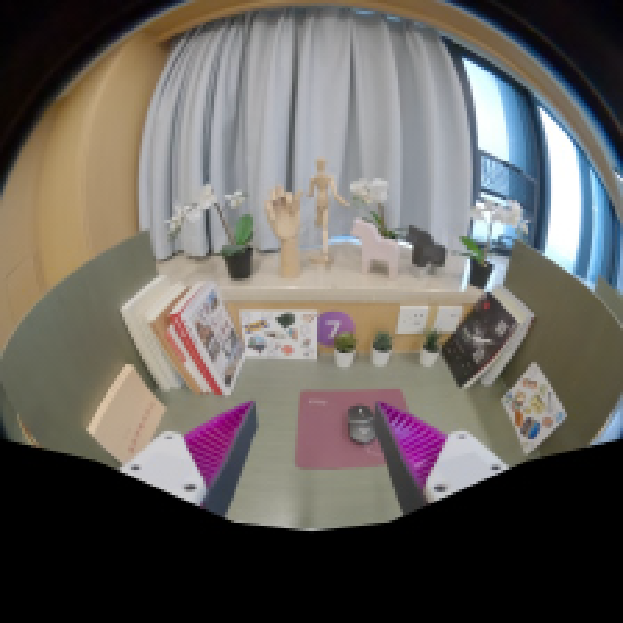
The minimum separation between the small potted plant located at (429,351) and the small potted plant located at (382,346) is 4 inches.
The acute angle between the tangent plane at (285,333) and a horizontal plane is 81 degrees.
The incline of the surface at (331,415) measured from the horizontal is 1 degree.
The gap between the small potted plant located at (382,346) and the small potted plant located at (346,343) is 2 inches.
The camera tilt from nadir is 59 degrees.
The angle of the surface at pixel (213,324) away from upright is 13 degrees.
